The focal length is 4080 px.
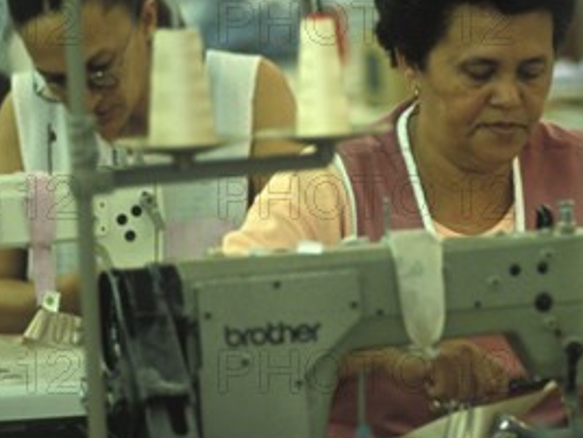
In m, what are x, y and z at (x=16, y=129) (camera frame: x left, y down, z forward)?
(0.53, -0.17, 7.81)

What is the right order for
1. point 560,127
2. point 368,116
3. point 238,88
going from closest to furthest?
1. point 560,127
2. point 238,88
3. point 368,116

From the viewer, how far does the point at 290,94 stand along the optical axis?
7775mm

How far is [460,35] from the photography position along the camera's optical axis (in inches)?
237

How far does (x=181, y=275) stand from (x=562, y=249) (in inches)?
21.8

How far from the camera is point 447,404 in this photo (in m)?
5.69

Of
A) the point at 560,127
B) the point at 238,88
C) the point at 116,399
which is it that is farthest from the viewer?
the point at 238,88

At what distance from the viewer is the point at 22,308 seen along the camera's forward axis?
24.3 ft

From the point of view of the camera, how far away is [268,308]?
5.10m

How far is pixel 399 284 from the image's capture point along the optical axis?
5.20 meters

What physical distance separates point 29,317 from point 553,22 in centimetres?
168

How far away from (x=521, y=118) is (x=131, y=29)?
1.46m

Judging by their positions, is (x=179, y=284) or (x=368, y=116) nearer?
(x=179, y=284)

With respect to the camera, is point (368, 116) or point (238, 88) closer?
point (238, 88)

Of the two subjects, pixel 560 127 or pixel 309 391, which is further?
pixel 560 127

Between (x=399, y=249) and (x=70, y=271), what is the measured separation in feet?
7.72

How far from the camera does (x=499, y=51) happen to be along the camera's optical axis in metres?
5.95

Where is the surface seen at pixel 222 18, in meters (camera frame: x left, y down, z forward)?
(0.28, -0.83, 16.95)

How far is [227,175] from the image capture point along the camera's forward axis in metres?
4.91

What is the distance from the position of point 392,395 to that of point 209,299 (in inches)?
32.5

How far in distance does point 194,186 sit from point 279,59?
1029 cm

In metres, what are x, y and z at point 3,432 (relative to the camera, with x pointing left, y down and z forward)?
(0.45, 0.33, 6.42)

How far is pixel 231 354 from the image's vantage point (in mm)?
5069
